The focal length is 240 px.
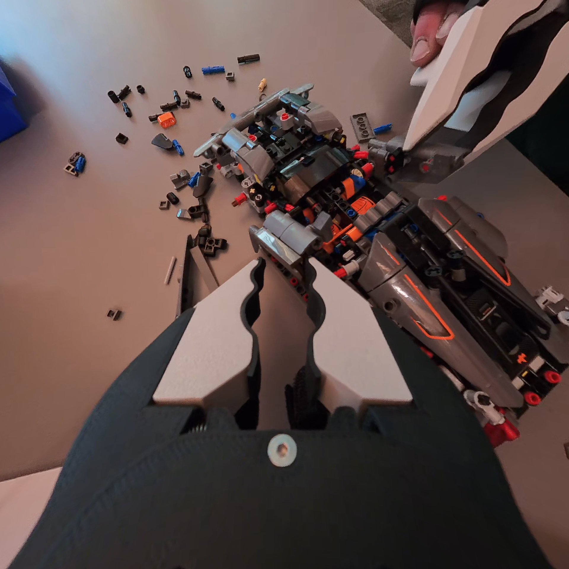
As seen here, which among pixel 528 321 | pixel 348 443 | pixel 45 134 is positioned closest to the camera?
pixel 348 443

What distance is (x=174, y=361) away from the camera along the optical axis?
72mm

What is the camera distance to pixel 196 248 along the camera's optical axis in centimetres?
19.0

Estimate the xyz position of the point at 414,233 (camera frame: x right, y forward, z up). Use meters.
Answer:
(0.069, 0.128, 0.027)

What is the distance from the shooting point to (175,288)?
0.633 ft

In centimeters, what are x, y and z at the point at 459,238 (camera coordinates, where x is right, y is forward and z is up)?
(9.2, 12.6, 2.4)

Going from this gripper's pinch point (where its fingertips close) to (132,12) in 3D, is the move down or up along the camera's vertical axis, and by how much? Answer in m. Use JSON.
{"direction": "up", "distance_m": 0.318}

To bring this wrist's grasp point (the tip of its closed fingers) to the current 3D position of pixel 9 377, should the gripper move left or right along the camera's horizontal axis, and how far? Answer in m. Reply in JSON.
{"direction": "left", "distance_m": 0.207}

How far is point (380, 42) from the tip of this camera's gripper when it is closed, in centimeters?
28.6

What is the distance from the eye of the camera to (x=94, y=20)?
29.4cm

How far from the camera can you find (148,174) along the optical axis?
22.5cm

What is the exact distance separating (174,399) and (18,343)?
0.715 feet

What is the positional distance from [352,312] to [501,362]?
89 mm

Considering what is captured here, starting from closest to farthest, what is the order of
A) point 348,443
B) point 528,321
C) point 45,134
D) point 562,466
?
point 348,443
point 528,321
point 562,466
point 45,134

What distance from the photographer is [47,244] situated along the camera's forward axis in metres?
0.210

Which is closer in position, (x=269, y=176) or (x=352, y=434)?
(x=352, y=434)

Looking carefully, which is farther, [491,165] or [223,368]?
[491,165]

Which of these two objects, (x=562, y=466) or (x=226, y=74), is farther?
(x=226, y=74)

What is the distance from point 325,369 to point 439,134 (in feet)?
0.655

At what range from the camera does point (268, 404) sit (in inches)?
6.51

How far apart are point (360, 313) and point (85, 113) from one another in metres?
0.345

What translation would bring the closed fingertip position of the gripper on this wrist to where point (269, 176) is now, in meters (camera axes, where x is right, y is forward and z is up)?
(-0.011, 0.017, 0.061)

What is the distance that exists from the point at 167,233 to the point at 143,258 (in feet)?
0.093

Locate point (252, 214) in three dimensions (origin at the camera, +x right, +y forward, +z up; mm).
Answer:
(-28, 207, 61)

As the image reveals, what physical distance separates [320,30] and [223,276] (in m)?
0.302

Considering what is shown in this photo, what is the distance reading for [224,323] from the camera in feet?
0.283

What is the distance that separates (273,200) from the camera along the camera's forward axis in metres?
0.172
